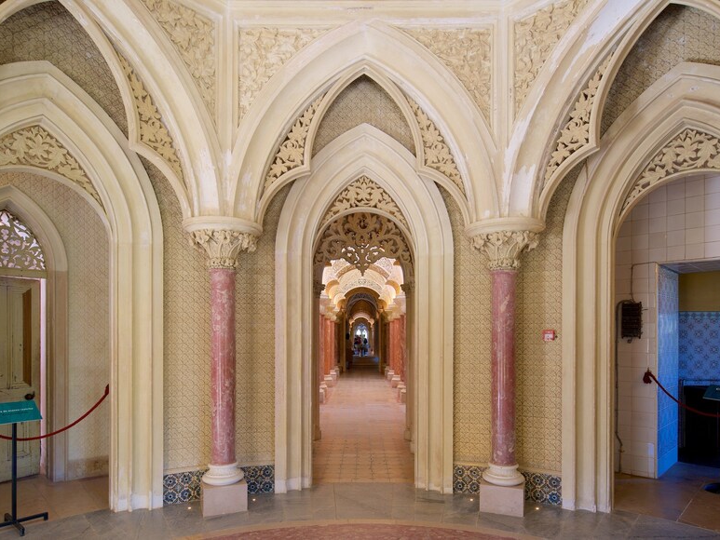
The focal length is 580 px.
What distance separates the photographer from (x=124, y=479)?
583 centimetres

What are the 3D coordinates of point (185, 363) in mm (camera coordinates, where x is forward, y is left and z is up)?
(6175, 1839, -988)

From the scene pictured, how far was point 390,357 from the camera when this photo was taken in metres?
21.4

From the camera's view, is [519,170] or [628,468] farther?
[628,468]

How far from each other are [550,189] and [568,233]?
1.89 ft

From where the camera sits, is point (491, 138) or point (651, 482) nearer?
point (491, 138)

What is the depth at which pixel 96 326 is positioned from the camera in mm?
7424

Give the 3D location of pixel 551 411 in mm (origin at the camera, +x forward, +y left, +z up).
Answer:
(6144, -2021, -1496)

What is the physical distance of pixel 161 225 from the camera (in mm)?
6067

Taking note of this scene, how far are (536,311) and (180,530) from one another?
4128 mm

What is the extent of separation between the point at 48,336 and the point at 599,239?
258 inches

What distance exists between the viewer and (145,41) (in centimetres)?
512

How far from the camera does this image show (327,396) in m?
15.2

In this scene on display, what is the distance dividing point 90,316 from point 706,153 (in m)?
7.14

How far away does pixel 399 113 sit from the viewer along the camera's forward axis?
21.6 feet

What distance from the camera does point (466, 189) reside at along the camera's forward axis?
19.9ft

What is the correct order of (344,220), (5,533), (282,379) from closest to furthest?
(5,533), (282,379), (344,220)

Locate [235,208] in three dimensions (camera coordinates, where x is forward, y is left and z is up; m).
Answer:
(5.84, 1.25, 0.62)

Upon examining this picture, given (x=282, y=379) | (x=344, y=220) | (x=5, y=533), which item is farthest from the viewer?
(x=344, y=220)

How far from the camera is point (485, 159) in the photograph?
5.87 metres

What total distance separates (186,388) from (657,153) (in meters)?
5.36

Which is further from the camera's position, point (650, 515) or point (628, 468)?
point (628, 468)

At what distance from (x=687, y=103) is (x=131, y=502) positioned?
6611 mm
